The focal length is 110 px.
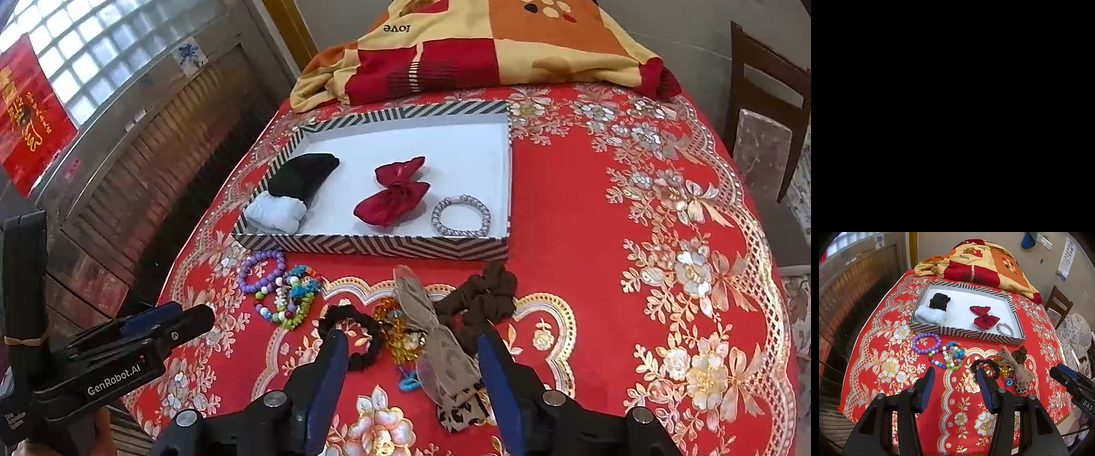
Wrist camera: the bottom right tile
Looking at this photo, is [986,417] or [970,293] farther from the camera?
[970,293]

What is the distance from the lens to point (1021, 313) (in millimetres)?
385

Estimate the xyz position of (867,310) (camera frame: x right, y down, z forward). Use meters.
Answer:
(-0.416, -0.164, 0.357)

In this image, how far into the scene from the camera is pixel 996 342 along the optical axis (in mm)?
287

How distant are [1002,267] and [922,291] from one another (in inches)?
19.12

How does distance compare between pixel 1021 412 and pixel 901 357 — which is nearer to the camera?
pixel 1021 412

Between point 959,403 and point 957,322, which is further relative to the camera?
point 957,322

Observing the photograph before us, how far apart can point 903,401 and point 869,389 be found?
219 mm

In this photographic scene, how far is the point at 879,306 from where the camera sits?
1.020 feet

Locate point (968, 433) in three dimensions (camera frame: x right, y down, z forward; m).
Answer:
(0.027, 0.188, 0.166)

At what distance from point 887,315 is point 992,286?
48.1 centimetres

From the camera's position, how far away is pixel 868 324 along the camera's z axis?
268 millimetres

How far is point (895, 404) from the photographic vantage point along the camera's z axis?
0.210 ft

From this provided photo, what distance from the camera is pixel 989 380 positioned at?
0.305 feet

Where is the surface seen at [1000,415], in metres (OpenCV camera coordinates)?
(0.029, 0.045, 0.053)

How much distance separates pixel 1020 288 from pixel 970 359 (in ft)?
1.67

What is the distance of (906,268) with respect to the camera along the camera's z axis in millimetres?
584

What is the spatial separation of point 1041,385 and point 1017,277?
59.3 cm

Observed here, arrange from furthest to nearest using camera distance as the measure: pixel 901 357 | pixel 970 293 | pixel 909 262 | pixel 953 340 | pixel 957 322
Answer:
pixel 909 262, pixel 970 293, pixel 957 322, pixel 953 340, pixel 901 357

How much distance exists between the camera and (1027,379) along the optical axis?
0.20 meters

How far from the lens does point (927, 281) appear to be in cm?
41.0

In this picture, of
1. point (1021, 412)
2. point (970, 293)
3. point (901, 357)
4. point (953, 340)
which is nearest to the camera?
point (1021, 412)

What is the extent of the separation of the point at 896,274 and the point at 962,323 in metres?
0.61
